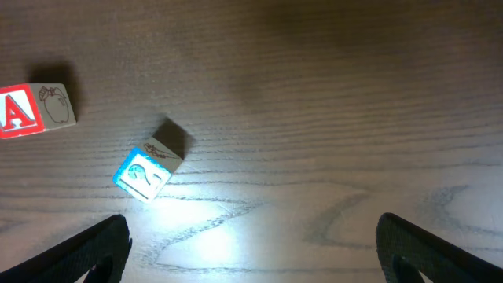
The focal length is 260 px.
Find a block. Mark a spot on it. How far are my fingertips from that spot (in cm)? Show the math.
Where the fingertips would meet: at (248, 234), depth ≈ 9.5 cm
Block: at (35, 107), depth ≈ 15.2 cm
Ahead = object depth - fingertip depth = 15.2 - 9.5 = 5.7 cm
Right of the fingertips ≈ -12.8 cm
Down from the fingertips ≈ -5.5 cm
Distance = √(ahead² + right² + down²) = √(5.7² + (-12.8)² + (-5.5)²) = 15.1 cm
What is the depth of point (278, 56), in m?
0.175
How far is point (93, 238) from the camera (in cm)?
7.7
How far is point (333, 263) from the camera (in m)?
0.212
